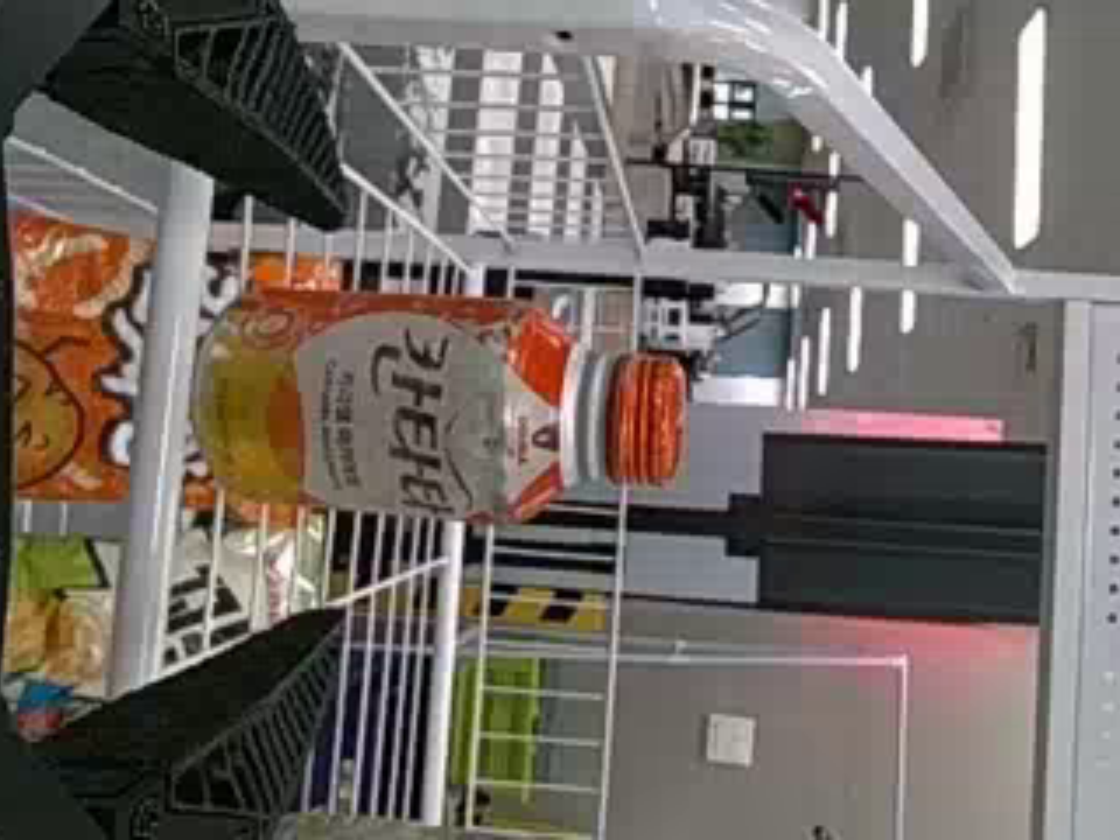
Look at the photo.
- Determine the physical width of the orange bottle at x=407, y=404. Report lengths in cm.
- roughly 5.8 centimetres
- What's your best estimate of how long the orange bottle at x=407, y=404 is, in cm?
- around 12.9 centimetres
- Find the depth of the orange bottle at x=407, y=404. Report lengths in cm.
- Close to 19.4 centimetres.
